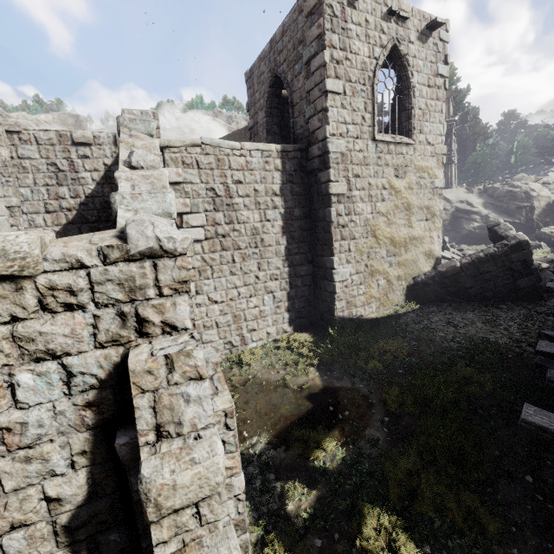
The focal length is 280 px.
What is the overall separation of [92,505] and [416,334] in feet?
30.5

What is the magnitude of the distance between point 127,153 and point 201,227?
3.03m

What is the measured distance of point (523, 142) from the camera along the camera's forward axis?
4272cm

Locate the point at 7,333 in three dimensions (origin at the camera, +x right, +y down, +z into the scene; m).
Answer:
(-2.77, 0.58, 2.84)

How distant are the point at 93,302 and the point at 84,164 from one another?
33.3 ft

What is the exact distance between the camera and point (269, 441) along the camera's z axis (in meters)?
6.25

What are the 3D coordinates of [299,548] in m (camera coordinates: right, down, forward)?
(0.35, 4.18, 4.27)

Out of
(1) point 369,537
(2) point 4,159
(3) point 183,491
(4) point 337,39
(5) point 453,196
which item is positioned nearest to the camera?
(3) point 183,491

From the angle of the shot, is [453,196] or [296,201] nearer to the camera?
[296,201]

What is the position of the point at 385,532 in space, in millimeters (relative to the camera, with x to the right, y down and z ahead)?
(1743, 4105, 4445)

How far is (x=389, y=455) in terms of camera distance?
215 inches

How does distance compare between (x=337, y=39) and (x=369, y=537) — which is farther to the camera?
(x=337, y=39)

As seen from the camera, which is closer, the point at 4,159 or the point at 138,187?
the point at 138,187

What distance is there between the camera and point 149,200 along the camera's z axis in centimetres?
423

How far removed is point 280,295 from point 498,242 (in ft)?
26.9

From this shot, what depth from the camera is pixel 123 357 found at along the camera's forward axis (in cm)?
329

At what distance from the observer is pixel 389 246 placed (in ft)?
34.6

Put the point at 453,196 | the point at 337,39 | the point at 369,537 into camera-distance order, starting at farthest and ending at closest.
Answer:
the point at 453,196 → the point at 337,39 → the point at 369,537

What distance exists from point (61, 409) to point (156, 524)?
5.26 feet

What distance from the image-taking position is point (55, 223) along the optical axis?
10.4 m

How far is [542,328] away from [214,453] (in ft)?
36.1

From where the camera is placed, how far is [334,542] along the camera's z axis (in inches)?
174

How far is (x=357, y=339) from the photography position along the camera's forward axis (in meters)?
8.77
